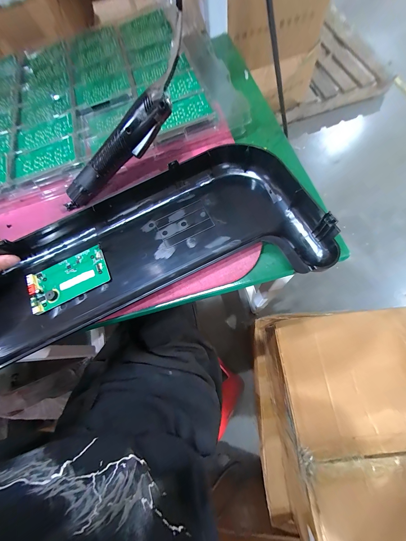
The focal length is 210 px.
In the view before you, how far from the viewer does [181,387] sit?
1.275 ft

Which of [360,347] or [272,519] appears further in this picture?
[272,519]

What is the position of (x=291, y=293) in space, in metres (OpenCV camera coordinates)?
(0.426, 0.110, 1.010)

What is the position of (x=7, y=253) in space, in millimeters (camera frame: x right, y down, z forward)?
(-263, -23, 283)

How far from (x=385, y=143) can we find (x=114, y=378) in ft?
5.827

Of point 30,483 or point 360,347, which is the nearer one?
point 30,483

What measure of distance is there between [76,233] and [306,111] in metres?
1.546

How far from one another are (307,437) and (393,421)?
17.5 cm

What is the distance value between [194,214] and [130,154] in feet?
0.415

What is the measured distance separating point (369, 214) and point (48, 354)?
1554mm

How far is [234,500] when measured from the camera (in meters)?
0.705

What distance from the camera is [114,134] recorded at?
0.284m

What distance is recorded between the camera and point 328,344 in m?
0.462

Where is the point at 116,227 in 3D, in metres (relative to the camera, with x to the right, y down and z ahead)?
(-0.128, -0.063, 0.310)

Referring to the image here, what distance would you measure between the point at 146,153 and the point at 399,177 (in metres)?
1.460

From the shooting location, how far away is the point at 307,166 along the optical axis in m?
1.188

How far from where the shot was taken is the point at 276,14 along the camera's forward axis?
83.2cm

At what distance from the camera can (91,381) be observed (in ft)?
1.345

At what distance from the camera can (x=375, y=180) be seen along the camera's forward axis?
3.837ft

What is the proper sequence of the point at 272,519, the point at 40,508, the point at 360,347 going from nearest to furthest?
the point at 40,508 → the point at 360,347 → the point at 272,519

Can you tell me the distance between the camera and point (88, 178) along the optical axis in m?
0.314

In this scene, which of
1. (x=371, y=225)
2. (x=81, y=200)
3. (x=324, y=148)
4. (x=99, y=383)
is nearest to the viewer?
(x=81, y=200)

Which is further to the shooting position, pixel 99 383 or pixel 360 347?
pixel 360 347
